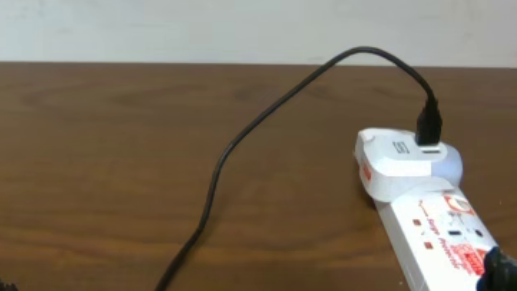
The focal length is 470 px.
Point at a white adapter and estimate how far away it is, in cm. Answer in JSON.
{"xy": [443, 242], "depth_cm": 30.7}
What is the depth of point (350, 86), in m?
0.568
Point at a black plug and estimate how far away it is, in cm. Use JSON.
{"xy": [430, 118], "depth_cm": 34.0}
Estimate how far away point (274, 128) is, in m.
0.483
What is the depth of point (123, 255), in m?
0.331
